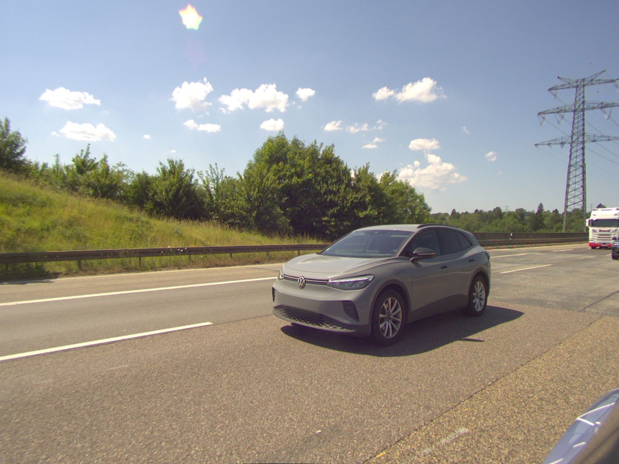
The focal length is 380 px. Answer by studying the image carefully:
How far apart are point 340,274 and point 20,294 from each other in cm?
758

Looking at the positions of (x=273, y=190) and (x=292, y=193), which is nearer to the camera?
(x=273, y=190)

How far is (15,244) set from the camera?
13667 millimetres

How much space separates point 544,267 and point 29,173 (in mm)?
28428

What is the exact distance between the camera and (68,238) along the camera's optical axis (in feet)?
49.9

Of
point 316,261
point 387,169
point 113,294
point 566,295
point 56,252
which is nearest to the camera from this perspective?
point 316,261

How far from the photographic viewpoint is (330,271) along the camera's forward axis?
537cm

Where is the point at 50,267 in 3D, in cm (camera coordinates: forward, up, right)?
(1248, -116, -882)

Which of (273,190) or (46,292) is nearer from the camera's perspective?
(46,292)

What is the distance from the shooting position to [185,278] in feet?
37.0

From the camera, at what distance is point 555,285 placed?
11.0 m

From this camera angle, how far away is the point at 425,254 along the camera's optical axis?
5765 millimetres

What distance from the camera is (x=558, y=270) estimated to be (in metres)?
14.8

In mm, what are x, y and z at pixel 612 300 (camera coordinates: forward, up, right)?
(8804, -1414, 6491)

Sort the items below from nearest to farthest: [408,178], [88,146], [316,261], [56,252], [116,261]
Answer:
[316,261] → [56,252] → [116,261] → [88,146] → [408,178]

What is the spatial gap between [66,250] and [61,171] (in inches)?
641

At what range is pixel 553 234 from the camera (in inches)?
2017

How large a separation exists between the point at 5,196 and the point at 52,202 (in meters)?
1.78

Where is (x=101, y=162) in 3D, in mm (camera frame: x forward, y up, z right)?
(23603, 4314, -13283)

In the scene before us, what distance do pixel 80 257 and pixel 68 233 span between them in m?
4.03

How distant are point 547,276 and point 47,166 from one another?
30194 millimetres

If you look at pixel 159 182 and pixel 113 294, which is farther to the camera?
pixel 159 182

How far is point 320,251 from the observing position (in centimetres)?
644
